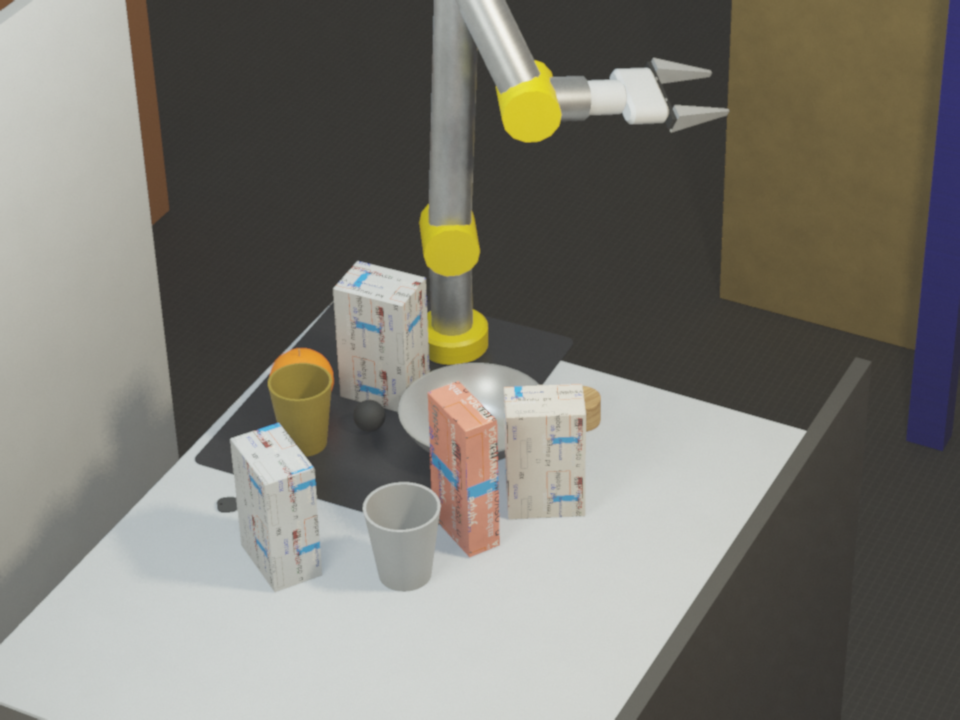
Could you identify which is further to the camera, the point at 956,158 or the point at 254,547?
the point at 956,158

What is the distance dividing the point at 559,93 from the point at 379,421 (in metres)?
0.467

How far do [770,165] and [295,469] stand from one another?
6.095 feet

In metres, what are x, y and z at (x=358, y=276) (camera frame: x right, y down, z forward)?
(-0.149, -0.103, 3.126)

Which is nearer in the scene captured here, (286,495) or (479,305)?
(286,495)

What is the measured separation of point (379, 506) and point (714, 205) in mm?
2184

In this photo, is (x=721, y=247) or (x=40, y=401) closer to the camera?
(x=40, y=401)

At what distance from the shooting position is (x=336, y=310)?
3125 mm

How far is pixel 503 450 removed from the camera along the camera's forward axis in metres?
3.028

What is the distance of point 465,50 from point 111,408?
2.756 ft

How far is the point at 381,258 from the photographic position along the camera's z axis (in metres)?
4.836

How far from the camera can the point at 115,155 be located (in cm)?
336.7

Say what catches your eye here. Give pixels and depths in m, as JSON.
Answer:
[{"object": "key", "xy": [227, 504], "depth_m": 3.034}]

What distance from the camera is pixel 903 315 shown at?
452.6 centimetres

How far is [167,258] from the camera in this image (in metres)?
4.852

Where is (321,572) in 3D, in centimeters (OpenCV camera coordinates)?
(-18.3, 24.5, 292.8)

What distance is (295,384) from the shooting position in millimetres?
3116

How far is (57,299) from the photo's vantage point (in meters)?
3.331
